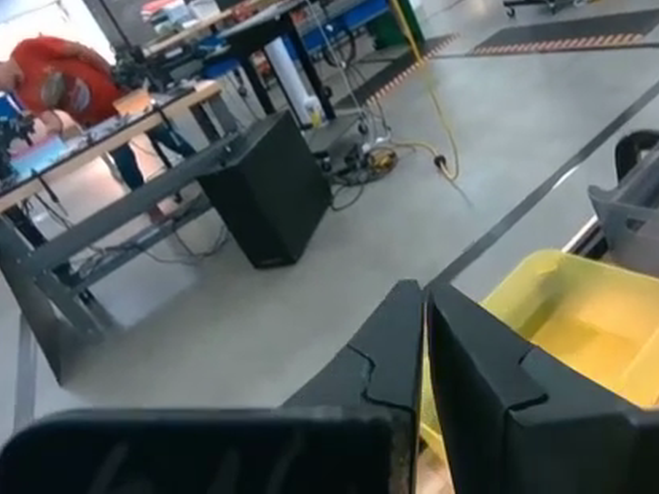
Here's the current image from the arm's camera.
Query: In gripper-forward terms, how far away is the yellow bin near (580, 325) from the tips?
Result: 0.279 metres
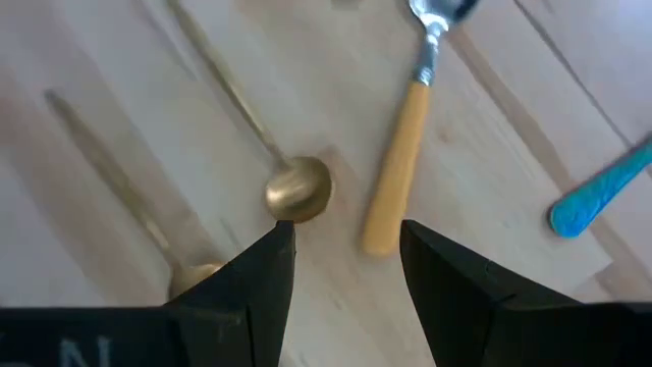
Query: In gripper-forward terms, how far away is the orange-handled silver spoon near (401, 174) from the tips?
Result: 0.074 metres
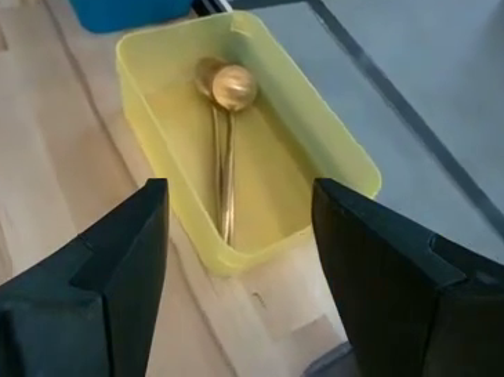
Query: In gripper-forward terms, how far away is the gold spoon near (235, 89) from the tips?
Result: 0.270 metres
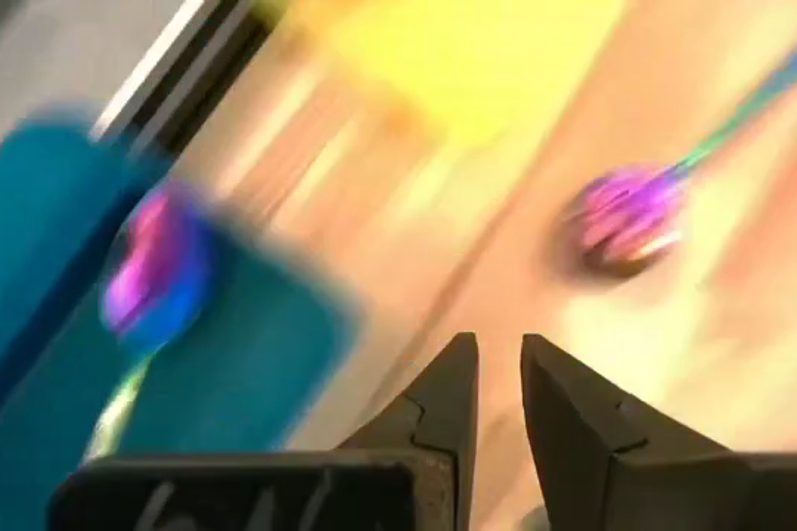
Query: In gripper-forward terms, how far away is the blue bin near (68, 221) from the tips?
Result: 0.080 metres
